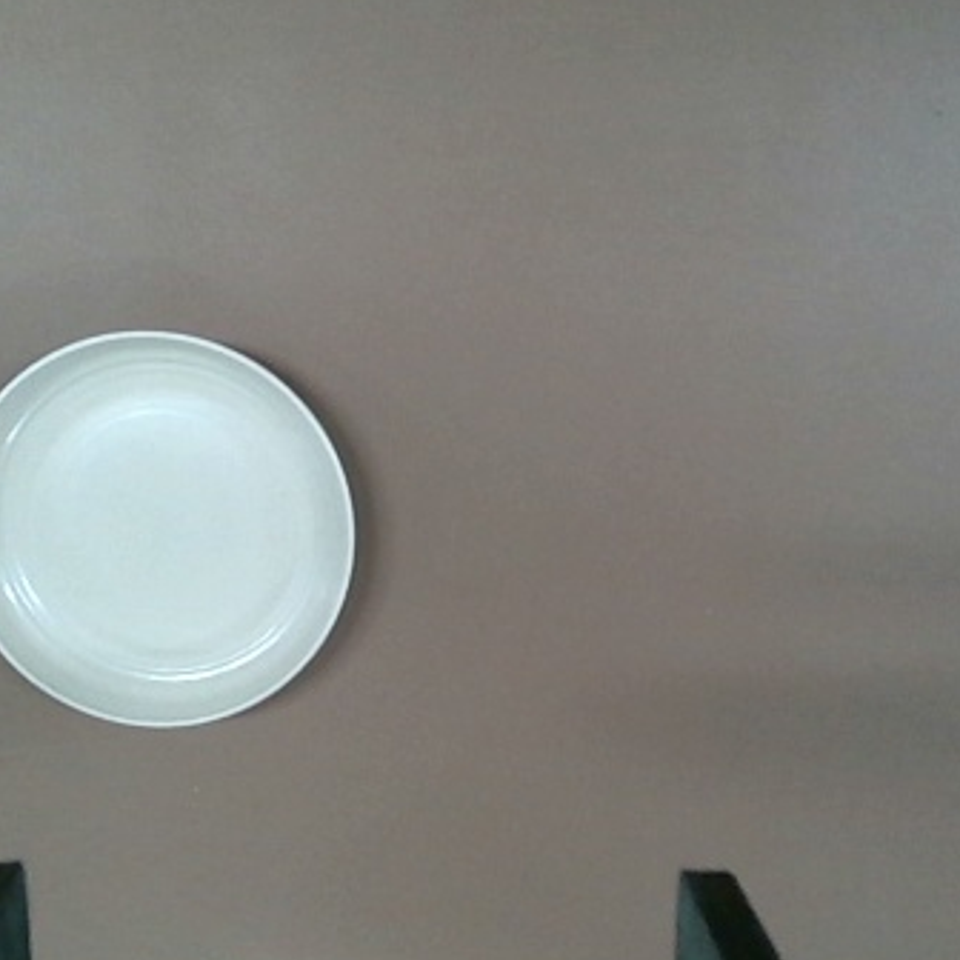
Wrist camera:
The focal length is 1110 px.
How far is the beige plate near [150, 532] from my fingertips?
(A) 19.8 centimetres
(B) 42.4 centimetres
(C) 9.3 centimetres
B
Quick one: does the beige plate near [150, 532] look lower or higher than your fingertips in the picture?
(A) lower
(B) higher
B
